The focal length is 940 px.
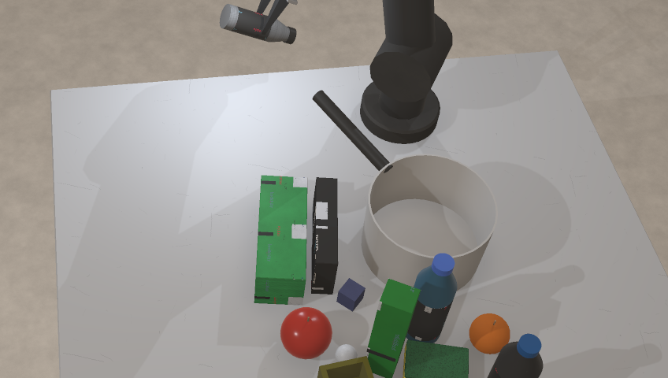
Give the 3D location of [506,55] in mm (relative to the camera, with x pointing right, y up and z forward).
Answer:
(334, 259, 1829)

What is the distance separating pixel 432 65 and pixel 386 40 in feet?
0.286

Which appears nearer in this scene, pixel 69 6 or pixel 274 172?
pixel 274 172

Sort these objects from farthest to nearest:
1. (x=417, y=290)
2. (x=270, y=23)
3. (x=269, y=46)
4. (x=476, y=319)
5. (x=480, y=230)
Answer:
(x=269, y=46)
(x=270, y=23)
(x=480, y=230)
(x=476, y=319)
(x=417, y=290)

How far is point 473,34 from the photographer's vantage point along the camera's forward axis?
308.7cm

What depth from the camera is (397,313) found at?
4.070ft

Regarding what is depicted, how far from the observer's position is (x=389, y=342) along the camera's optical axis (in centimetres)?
130.0

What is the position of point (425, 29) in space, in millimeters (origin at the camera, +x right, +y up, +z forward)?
(146, 255, 1506)

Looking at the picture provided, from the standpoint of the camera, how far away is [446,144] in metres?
1.672

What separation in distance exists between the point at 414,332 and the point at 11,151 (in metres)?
1.610

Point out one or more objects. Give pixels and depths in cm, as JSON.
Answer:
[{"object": "bottle", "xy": [254, 25], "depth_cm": 164.9}, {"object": "ball", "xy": [345, 353], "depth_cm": 136.3}]

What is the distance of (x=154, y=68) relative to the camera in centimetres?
285.4

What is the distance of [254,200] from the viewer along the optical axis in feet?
5.103

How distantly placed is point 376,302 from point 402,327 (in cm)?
19.6

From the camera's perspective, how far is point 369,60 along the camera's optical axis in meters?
2.966

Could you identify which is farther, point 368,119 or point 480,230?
point 368,119

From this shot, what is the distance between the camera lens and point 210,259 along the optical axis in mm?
1477

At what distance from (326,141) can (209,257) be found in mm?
315
